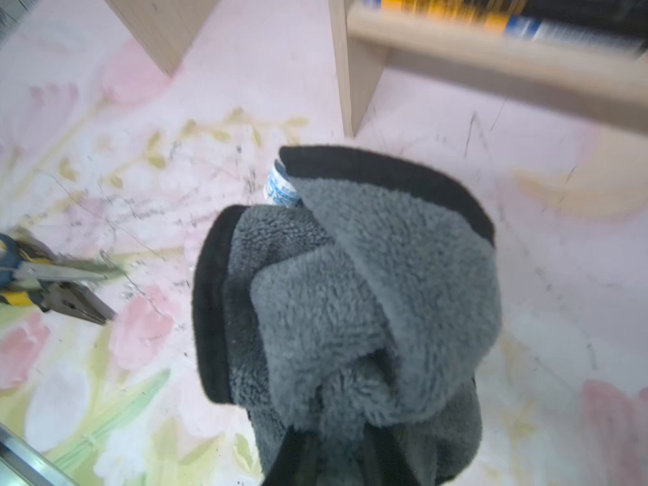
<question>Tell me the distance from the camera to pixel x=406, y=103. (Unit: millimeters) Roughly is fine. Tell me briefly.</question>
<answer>Roughly 299 mm.</answer>
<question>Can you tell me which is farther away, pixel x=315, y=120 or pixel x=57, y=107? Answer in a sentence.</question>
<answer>That would be pixel x=57, y=107.</answer>
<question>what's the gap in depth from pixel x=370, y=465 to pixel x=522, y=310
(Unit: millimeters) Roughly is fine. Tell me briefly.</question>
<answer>165 mm, approximately.</answer>
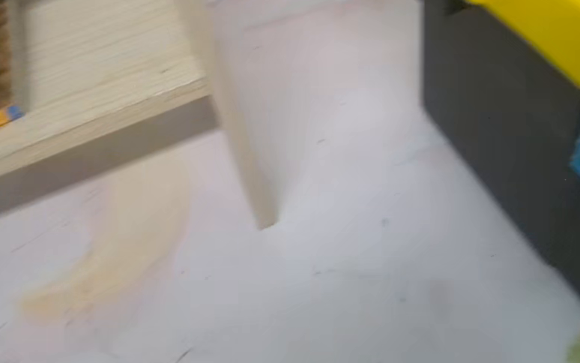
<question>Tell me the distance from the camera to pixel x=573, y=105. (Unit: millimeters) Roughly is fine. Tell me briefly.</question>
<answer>Roughly 186 mm.</answer>
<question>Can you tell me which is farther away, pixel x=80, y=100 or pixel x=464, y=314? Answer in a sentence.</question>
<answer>That would be pixel x=464, y=314.</answer>
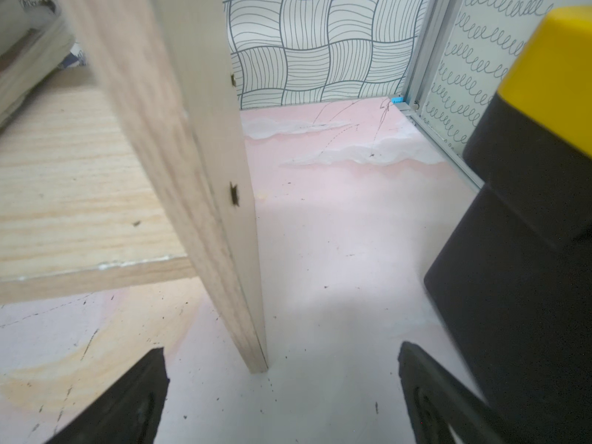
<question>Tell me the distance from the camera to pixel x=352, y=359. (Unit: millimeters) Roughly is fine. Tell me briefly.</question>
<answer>Roughly 166 mm.</answer>
